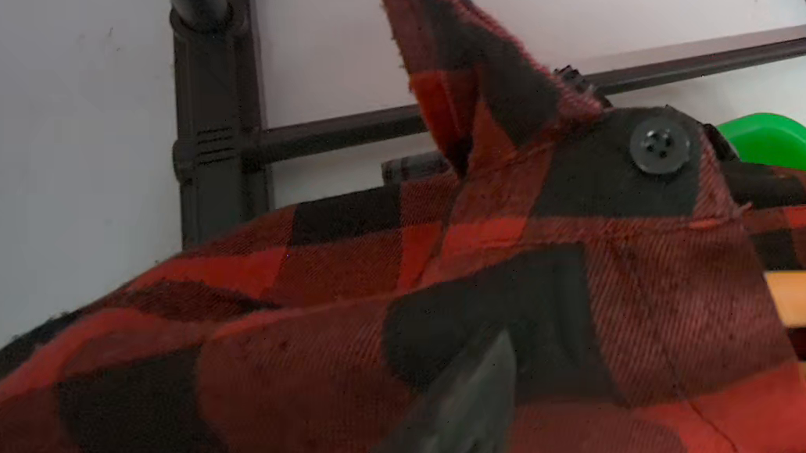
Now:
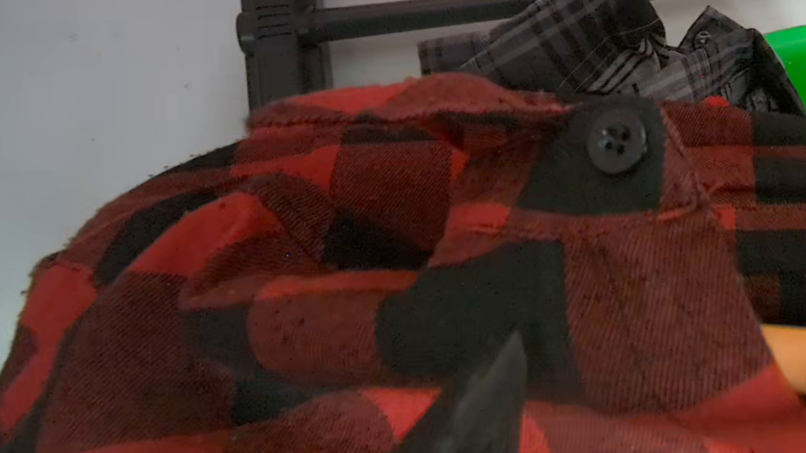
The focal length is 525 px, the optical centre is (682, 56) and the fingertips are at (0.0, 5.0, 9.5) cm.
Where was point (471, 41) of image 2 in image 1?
[436, 159]
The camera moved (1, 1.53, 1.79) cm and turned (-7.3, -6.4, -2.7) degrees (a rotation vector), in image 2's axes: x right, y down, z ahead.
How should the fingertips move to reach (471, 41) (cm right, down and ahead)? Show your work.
Same point in image 1: (436, 159)
Lens distortion: small, but non-square pixels can throw off triangulation
Depth by eye ~ 24.9 cm
Right of the camera = (x - centre x) * depth / focal length = (471 - 682) * 24.9 / 525 = -10.0 cm
Down from the camera = (y - centre y) * depth / focal length = (41 - 56) * 24.9 / 525 = -0.7 cm
Offset = (right, down, depth) - fingertips = (-10.0, -0.7, 24.9) - (0.0, 5.0, 9.5) = (-10.0, -5.7, 15.4) cm
If I closed now, would that point be between the fingertips? no
